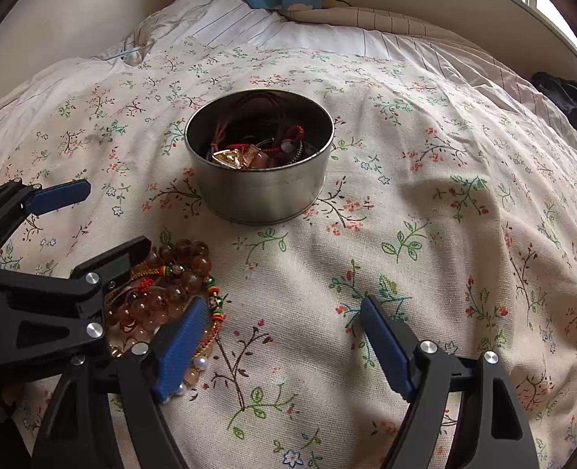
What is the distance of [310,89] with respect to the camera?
23.8 centimetres

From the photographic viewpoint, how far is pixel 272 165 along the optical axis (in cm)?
16.4

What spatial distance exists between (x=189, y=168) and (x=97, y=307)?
14.0 cm

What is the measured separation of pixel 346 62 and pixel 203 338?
448mm

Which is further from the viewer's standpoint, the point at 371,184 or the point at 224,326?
the point at 371,184

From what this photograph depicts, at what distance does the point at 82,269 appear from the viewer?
7.8 centimetres

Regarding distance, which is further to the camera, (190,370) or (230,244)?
(230,244)

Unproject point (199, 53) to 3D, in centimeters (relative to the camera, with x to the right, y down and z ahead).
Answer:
(-20.6, -42.7, 41.0)

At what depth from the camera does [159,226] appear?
0.150 meters

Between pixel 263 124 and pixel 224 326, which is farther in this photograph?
pixel 263 124

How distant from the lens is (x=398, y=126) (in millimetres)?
189

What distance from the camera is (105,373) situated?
0.054 m

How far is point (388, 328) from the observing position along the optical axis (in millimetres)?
85

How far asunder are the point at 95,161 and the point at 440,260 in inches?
13.47

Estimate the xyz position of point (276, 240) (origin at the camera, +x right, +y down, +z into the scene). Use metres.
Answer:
(-0.007, 0.004, 0.146)

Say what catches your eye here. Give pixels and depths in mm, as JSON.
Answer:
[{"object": "gold triangular pendant", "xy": [229, 159], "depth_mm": 154}]

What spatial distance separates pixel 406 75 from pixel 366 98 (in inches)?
7.59

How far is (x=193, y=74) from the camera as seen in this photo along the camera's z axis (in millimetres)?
312
